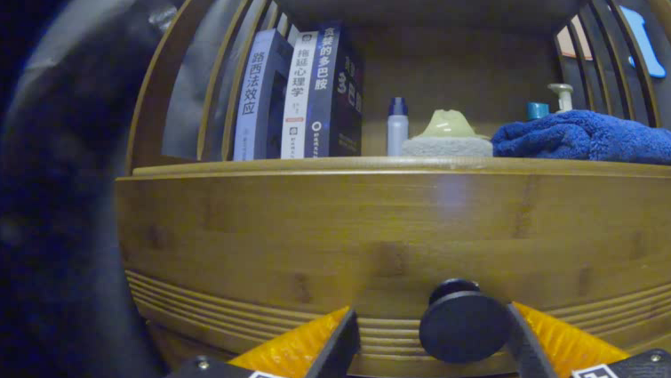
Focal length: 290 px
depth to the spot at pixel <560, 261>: 11.7 centimetres
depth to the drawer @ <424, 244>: 14.0 centimetres
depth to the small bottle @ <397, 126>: 40.0 centimetres
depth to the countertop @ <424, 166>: 14.3 centimetres
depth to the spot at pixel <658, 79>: 34.8 centimetres
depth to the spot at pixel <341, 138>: 40.9 centimetres
